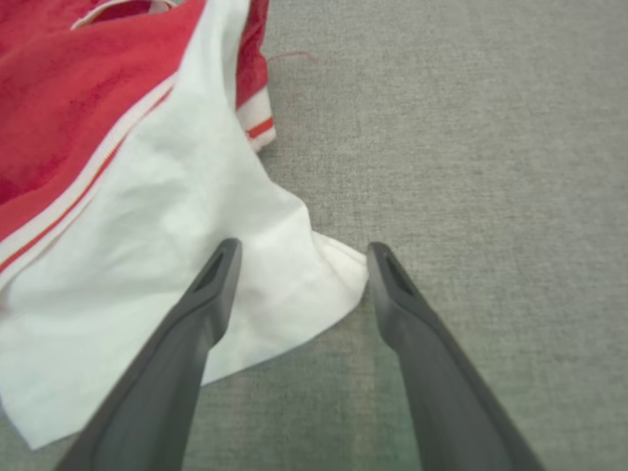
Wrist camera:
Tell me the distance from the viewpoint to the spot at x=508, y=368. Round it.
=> ~4 inches
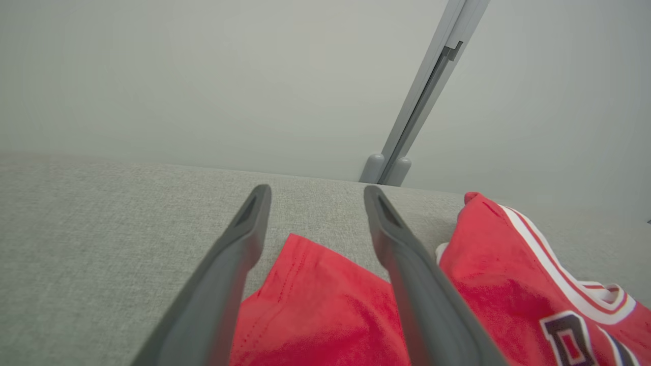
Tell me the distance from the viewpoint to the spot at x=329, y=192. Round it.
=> ~11 inches
